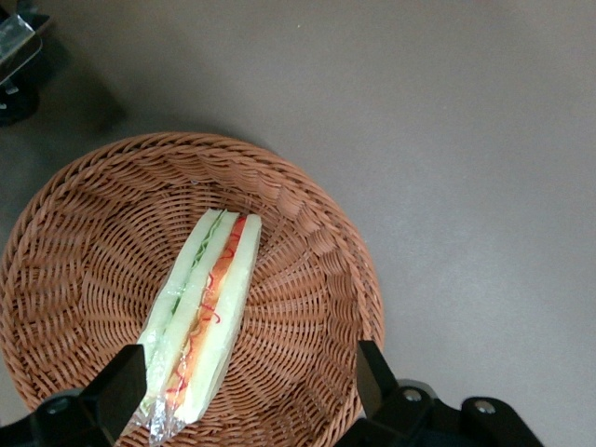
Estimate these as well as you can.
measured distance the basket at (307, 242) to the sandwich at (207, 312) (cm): 10
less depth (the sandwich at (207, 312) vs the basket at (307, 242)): sandwich
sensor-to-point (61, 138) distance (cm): 30
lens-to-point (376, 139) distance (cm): 30
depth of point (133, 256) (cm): 30
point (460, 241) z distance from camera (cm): 31
